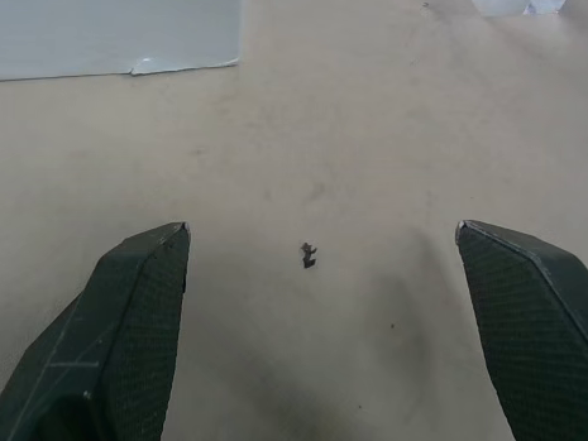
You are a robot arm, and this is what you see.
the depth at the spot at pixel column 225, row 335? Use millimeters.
100
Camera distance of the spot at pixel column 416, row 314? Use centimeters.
11.0
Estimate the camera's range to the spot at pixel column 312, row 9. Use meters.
0.166
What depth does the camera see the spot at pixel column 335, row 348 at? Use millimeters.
103
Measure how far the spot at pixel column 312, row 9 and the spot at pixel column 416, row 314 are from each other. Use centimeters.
11.1
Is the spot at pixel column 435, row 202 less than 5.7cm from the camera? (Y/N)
N
